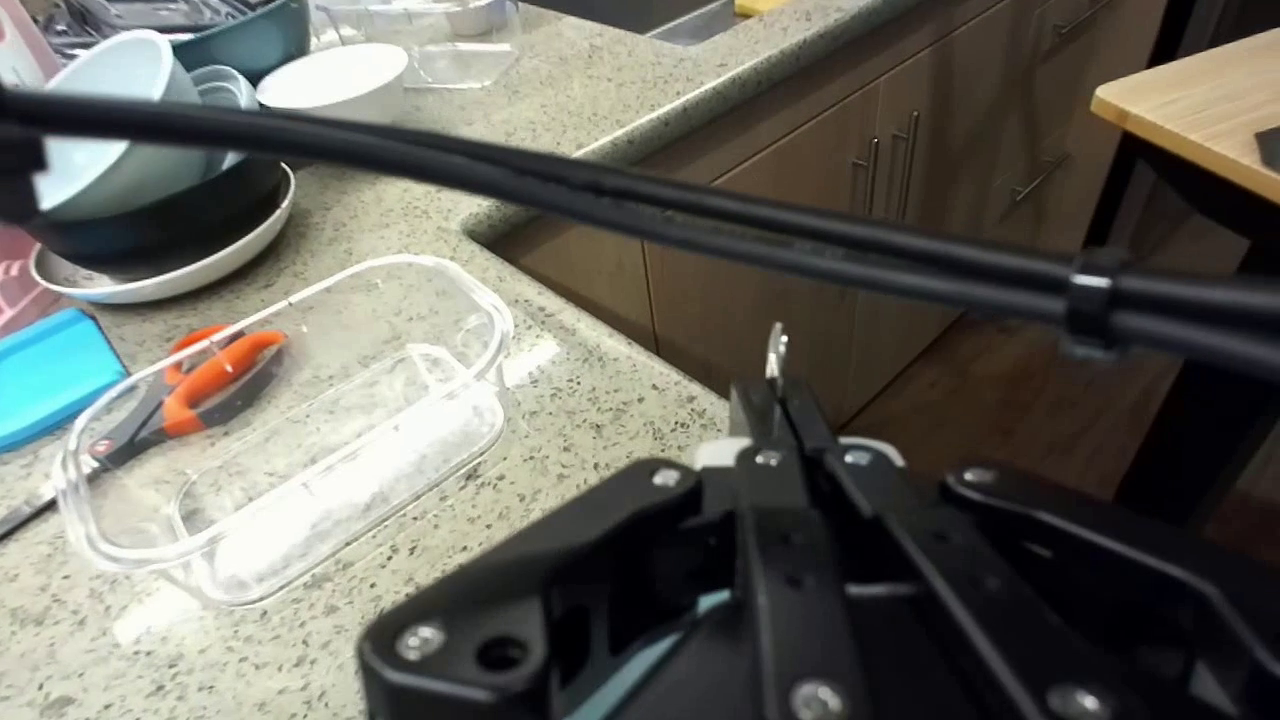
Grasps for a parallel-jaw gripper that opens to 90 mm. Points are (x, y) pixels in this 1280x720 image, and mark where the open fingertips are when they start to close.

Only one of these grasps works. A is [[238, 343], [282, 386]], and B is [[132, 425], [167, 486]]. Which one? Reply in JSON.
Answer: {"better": "A", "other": "slips"}

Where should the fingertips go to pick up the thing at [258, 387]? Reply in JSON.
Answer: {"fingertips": [[336, 476], [369, 525]]}

